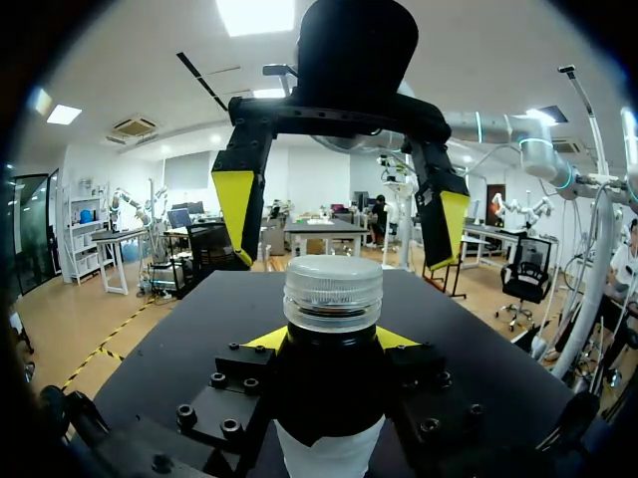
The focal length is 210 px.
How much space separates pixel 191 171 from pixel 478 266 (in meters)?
6.853

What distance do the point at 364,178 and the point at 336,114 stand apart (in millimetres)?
4662

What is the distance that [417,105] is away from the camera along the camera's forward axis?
114mm

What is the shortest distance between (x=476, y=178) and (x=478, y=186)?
0.723 ft

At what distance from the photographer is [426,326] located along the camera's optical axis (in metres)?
0.363

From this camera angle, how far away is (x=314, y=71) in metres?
0.097

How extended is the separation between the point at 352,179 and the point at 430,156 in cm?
460.6

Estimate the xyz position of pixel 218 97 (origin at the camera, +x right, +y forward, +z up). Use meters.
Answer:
(-1.509, 2.113, 2.086)

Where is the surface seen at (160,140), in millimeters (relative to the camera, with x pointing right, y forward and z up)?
(-3483, 2987, 2216)

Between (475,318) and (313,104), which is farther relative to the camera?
(475,318)

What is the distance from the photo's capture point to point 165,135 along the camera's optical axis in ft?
9.583

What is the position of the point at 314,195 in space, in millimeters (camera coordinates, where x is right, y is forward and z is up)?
(-264, 4419, 1079)

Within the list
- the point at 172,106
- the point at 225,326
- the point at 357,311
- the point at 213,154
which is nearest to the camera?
the point at 357,311

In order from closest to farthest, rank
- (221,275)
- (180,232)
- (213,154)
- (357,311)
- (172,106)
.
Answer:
(357,311)
(221,275)
(180,232)
(172,106)
(213,154)

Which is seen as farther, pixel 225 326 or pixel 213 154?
pixel 213 154

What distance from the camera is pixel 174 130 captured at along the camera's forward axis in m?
2.929

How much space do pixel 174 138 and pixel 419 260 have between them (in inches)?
212.62

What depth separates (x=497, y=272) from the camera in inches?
124.00

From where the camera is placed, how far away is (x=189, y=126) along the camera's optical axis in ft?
9.615

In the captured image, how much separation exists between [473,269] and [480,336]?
13.081 feet

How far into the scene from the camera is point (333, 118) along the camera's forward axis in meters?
0.118

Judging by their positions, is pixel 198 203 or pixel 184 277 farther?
pixel 198 203

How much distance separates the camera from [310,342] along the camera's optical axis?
0.085 metres
